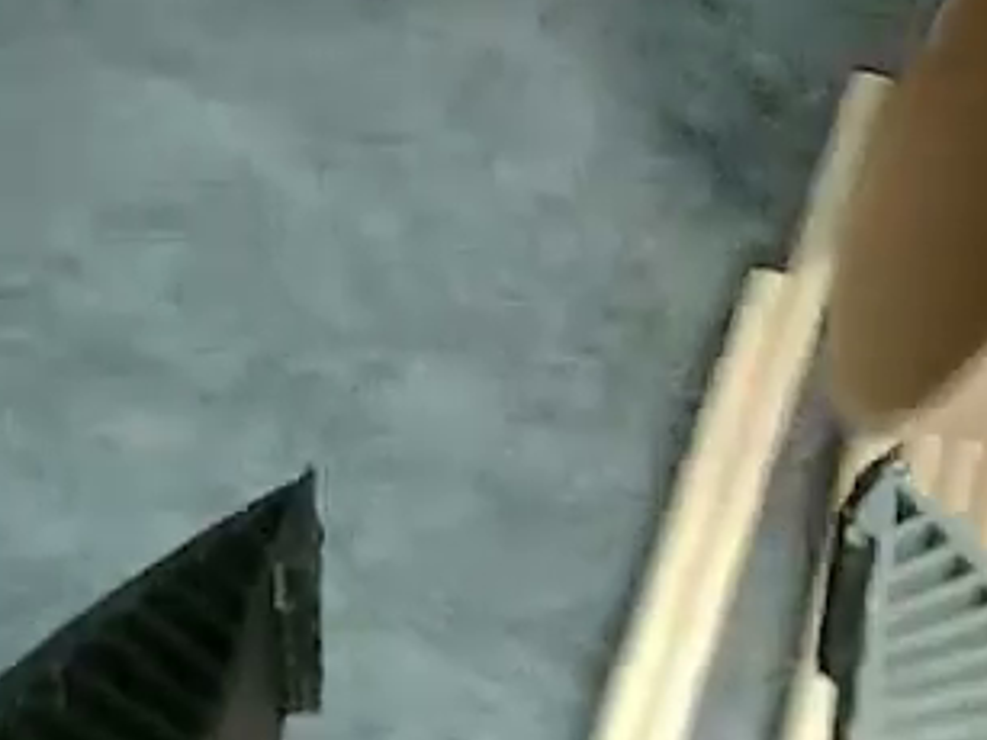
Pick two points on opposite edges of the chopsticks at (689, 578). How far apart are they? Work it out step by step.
Real size ~ 1.2 cm
Opposite edges: (646, 564), (735, 594)
Size in the image = sqrt((735 - 646)**2 + (594 - 564)**2) = 94 px
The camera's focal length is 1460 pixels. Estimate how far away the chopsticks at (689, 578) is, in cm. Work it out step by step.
Distance from the camera = focal length * real size / size in the image = 1460 * 1.2 / 94 = 18.6 cm
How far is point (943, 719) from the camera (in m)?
0.094
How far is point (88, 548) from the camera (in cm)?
19.6
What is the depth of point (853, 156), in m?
0.188
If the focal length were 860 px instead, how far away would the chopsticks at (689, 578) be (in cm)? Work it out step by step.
Distance from the camera = focal length * real size / size in the image = 860 * 1.2 / 94 = 11.0 cm
